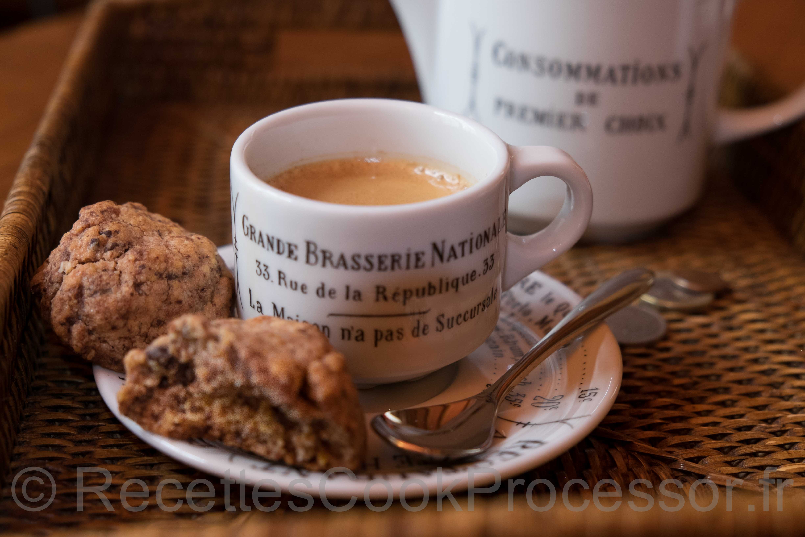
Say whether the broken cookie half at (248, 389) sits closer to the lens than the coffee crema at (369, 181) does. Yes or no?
Yes.
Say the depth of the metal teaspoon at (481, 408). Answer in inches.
Approximately 9.6 inches.
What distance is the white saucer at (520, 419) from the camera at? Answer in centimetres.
Approximately 24.7 centimetres.
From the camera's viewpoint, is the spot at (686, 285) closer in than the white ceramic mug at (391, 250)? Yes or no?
No.
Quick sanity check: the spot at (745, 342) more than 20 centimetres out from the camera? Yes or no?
Yes.
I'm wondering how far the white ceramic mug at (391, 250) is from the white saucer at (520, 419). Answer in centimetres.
Approximately 5.1 centimetres.
